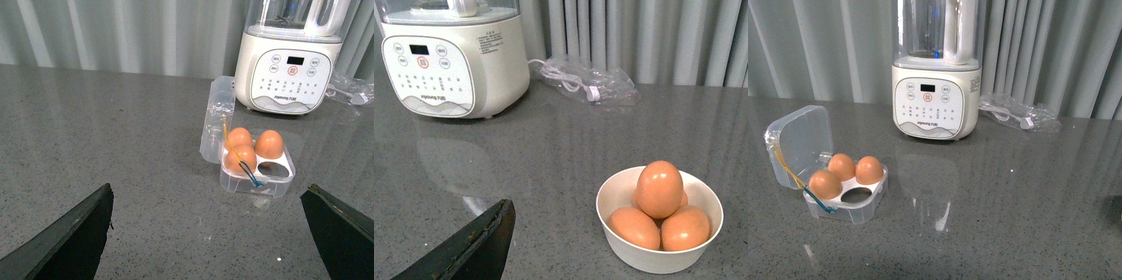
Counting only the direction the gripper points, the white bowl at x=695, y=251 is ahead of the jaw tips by 3.5 inches.
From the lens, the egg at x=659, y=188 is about 10.2 inches away.
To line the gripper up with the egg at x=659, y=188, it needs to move 1.6 inches to the right.
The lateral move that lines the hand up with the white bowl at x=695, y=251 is 2.6 inches to the right.
